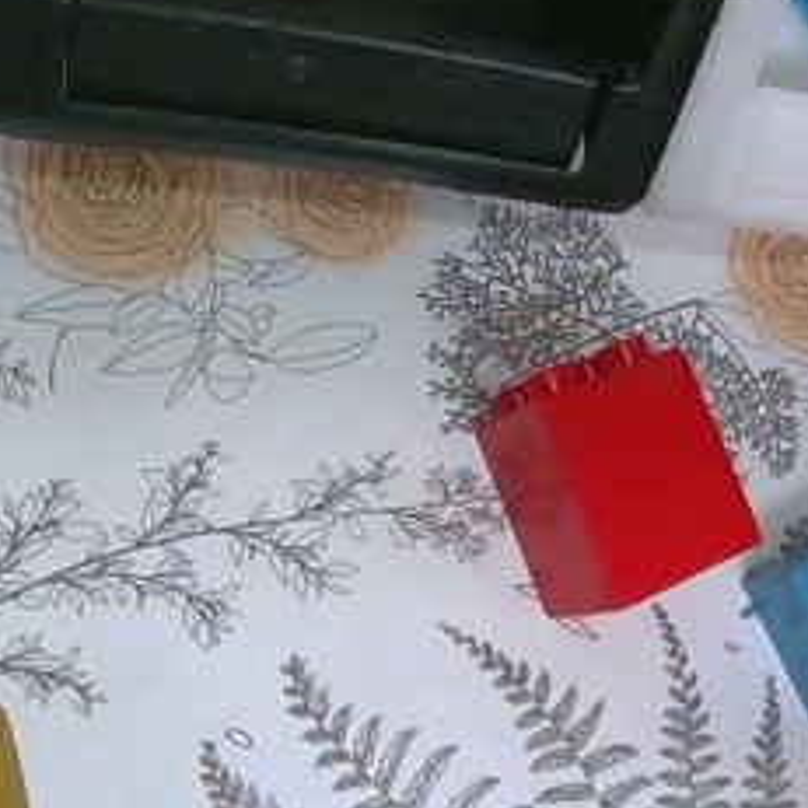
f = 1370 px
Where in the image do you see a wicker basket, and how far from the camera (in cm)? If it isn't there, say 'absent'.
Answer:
absent
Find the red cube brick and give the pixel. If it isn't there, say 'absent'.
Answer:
(x=613, y=477)
